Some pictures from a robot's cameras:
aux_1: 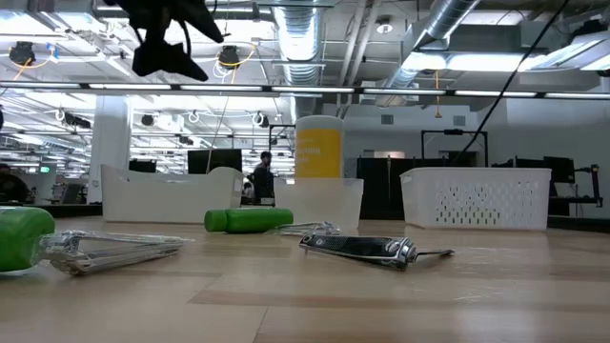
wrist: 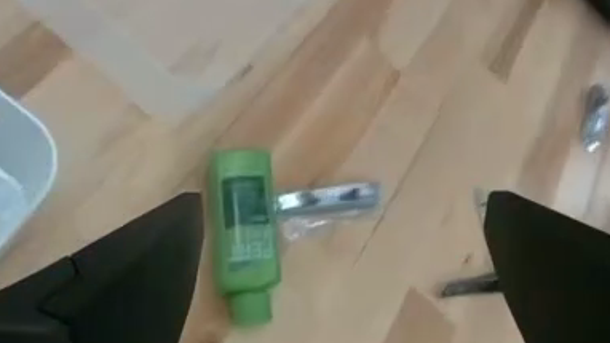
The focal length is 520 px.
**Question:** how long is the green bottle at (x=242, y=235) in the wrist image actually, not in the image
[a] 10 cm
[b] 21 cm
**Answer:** a

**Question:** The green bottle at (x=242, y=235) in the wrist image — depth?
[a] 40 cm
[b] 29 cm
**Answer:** b

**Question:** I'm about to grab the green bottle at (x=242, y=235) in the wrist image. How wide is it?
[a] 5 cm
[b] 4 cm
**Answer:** b

